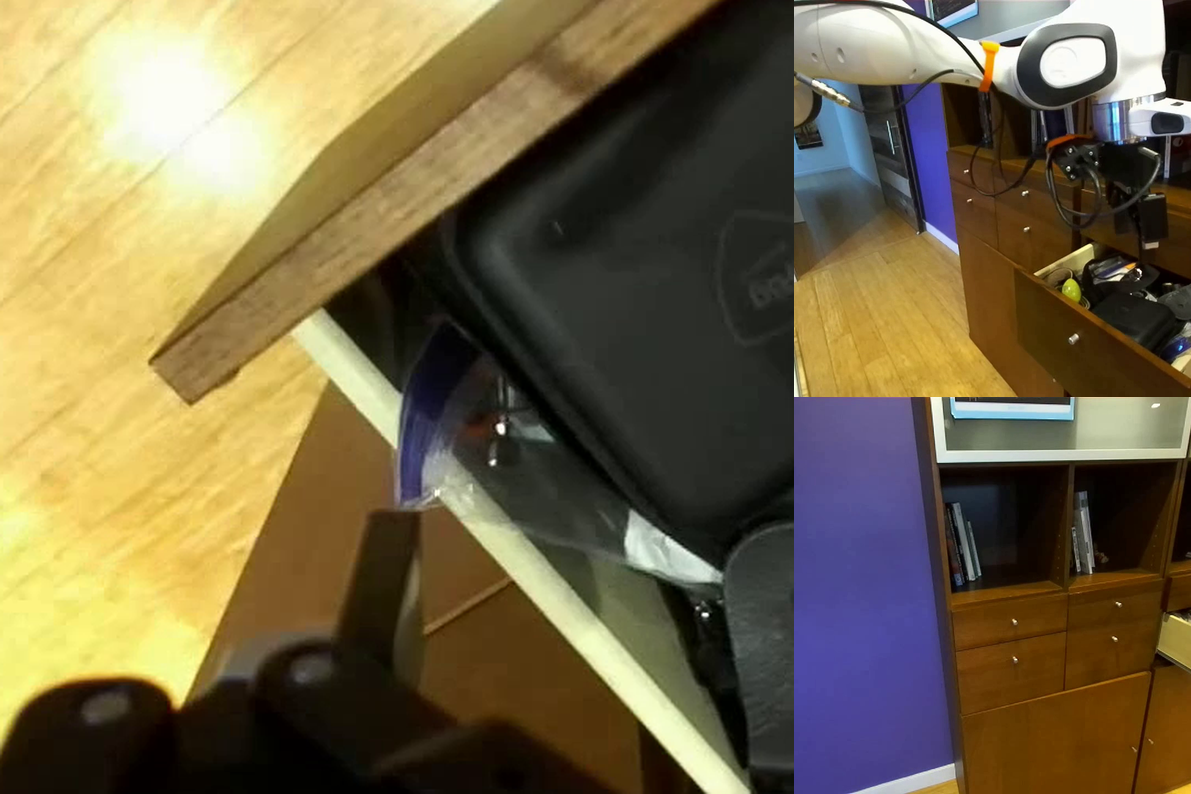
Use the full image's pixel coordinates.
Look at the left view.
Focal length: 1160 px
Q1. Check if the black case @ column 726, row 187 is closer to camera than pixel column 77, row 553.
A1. yes

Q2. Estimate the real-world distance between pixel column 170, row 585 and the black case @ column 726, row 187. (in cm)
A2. 134.2

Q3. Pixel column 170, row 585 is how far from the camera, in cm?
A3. 153.7

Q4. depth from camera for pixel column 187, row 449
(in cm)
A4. 144.5

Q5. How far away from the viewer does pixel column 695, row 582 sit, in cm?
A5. 35.5

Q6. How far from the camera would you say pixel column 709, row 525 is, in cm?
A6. 30.3

